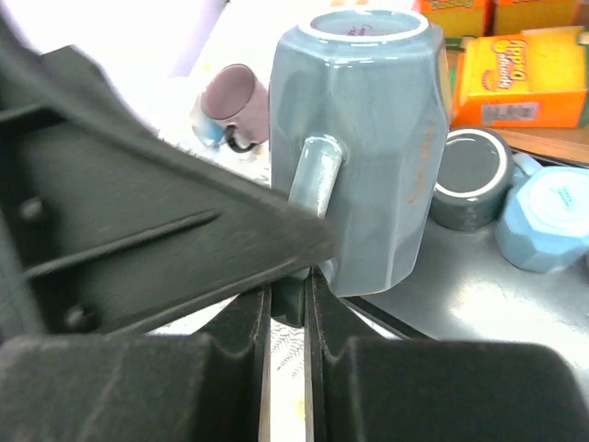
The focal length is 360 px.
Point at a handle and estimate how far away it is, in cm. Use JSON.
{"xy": [322, 158], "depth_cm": 12.4}
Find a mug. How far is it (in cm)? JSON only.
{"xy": [361, 82], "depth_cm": 11.6}
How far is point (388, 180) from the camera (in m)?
0.133
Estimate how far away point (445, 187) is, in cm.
34.7
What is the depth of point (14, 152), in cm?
9.3
